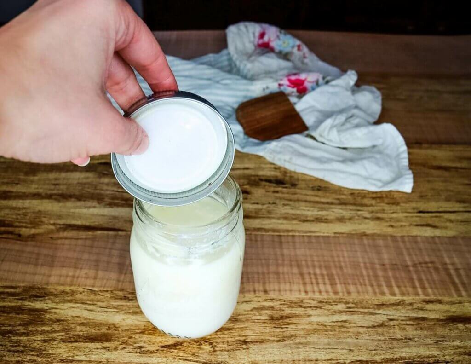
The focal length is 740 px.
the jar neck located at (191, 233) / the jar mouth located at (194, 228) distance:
0.004 meters
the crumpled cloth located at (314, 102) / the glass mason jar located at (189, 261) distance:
0.328 meters
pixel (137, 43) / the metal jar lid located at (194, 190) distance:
0.101 meters
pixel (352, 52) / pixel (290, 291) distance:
0.389 meters
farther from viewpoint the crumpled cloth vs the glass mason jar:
the crumpled cloth
